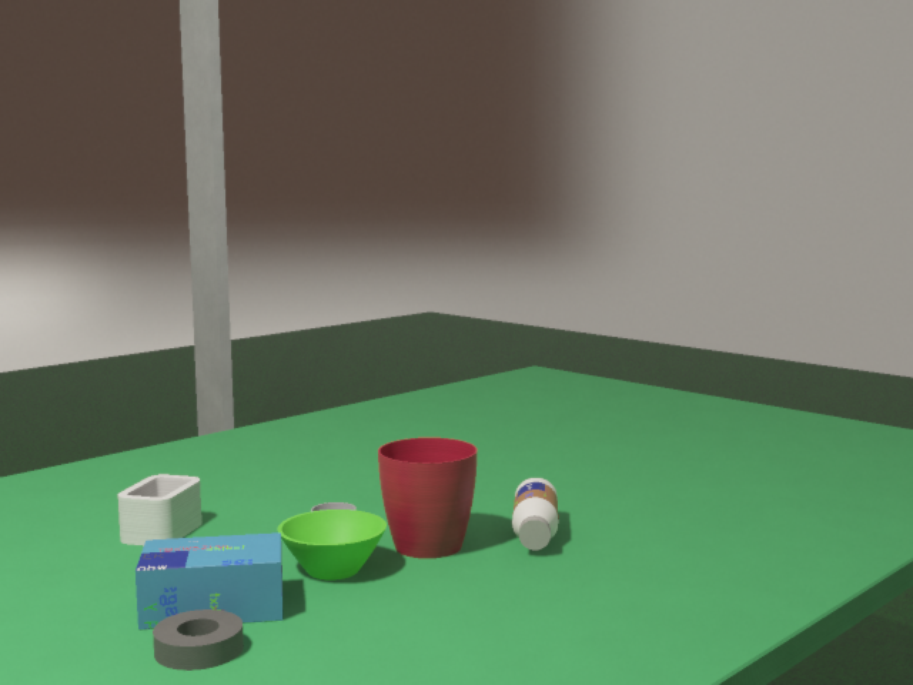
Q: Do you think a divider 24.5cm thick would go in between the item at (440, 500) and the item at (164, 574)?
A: no
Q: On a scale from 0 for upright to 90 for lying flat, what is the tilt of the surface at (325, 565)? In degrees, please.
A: 34 degrees
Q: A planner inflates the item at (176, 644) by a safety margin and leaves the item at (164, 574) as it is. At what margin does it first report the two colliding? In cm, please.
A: 1.2cm
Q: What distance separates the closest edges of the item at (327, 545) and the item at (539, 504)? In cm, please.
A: 12.8cm
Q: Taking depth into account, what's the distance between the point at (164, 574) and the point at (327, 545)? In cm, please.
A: 14.4cm
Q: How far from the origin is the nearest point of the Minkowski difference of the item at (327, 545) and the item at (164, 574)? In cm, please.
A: 0.8cm
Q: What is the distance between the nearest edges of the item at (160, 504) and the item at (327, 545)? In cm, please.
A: 13.2cm
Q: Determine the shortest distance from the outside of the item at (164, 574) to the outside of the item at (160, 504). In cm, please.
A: 12.6cm
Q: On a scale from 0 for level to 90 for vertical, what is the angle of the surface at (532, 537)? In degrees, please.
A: 90 degrees
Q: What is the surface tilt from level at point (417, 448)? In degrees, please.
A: 88 degrees
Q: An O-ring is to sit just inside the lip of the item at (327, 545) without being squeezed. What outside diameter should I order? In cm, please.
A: 9.2cm
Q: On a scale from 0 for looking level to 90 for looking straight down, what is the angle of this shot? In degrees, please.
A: 10 degrees
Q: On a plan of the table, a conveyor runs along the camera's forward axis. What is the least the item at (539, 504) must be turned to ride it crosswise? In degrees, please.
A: 85 degrees
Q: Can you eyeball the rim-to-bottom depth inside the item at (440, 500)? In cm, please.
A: 9.1cm
